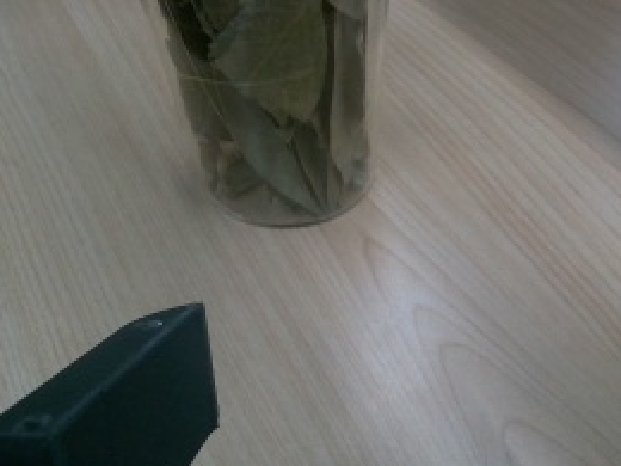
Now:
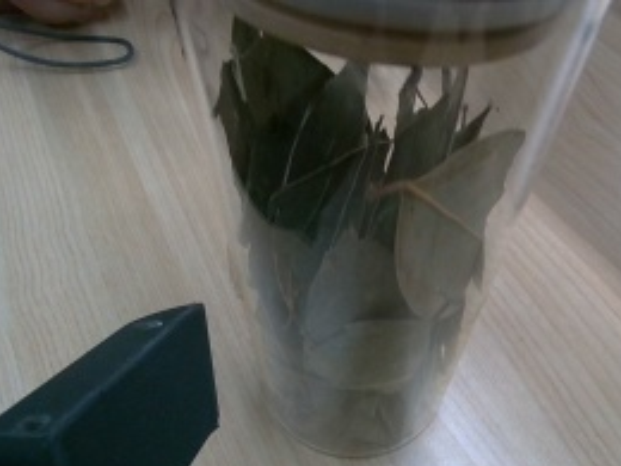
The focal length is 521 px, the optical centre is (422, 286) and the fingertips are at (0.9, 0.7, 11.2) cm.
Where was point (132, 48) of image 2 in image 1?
out of view
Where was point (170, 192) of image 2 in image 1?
[104, 31]
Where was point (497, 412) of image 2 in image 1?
[426, 194]
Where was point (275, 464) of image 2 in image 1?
[208, 235]
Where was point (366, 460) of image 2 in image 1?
[296, 229]
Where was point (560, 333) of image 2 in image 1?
[489, 138]
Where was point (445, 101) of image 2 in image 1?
out of view
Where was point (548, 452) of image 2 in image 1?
[475, 225]
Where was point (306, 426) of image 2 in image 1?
[237, 202]
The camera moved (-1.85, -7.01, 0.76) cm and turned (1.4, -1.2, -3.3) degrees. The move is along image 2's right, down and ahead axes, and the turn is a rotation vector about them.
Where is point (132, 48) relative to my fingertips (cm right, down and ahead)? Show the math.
In image 1: out of view, so can't triangulate
Depth by eye ≈ 26.4 cm
Right of the camera ≈ -14.8 cm
Down from the camera ≈ -12.2 cm
From the fingertips = (right, down, depth) - fingertips = (-14.8, -12.2, 26.4) - (0.9, 0.7, 11.2) = (-15.7, -12.9, 15.2) cm
Between the fingers? no
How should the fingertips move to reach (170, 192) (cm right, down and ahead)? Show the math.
In image 1: (104, 31)
Lens distortion: small
Corrected for the turn = (104, 31) rotated by (-1.4, 1.2, 3.3) degrees = (137, 32)
Shift in y = 32 - 192 = -160 px
Pixels from centre = 32 - 286 = -254 px
Depth = (focal length * move down - pixels from centre * move ahead) / shift = (521 * (-7.01) - (-254) * 0.76) / (-160) = (-3652.21 - (-193.04)) / (-160) = -3459.17 / (-160) = 21.6 cm
Right of the camera = (x - centre x) * depth / focal length = (170 - 422) * 21.6 / 521 = -10.4 cm
Down from the camera = (y - centre y) * depth / focal length = (192 - 286) * 21.6 / 521 = -3.9 cm
From the fingertips = (right, down, depth) - fingertips = (-10.4, -3.9, 21.6) - (0.9, 0.7, 11.2) = (-11.3, -4.6, 10.4) cm
Between the fingers? no
